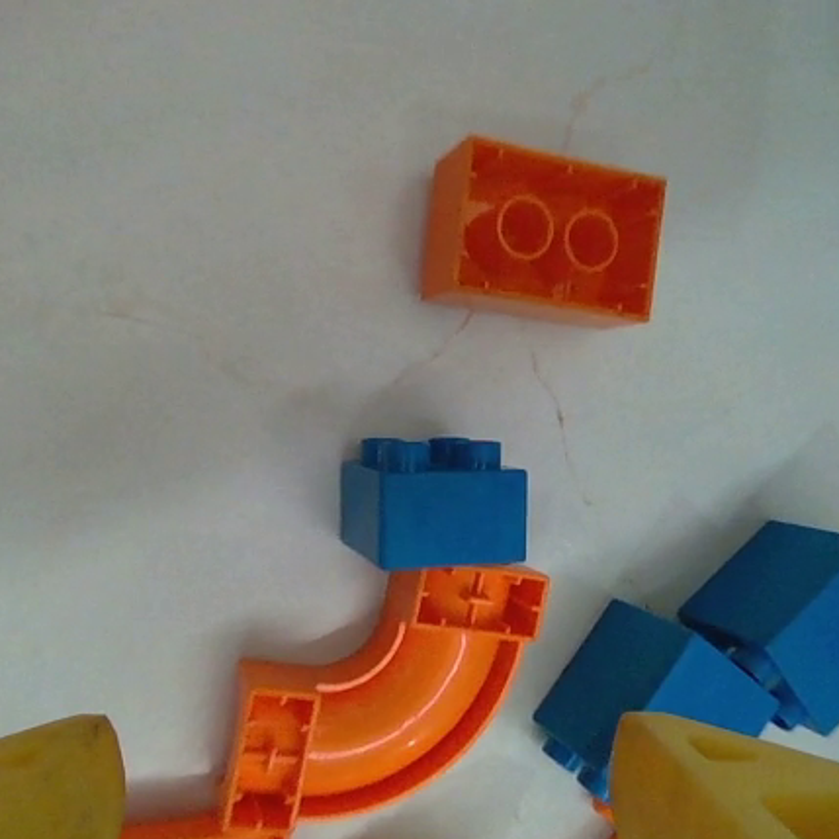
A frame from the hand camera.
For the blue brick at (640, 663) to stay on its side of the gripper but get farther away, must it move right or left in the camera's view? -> right
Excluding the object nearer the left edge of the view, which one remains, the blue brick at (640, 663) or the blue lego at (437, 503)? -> the blue brick
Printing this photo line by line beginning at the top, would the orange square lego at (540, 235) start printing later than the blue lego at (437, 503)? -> no
